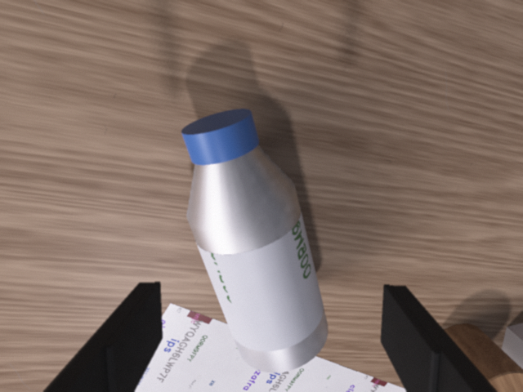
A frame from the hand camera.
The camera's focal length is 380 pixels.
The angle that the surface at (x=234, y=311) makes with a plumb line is 41°.
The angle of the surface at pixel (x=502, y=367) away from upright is 0°.
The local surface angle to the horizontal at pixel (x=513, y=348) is 90°.
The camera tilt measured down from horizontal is 64°.
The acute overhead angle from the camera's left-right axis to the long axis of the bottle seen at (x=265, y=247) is 75°.
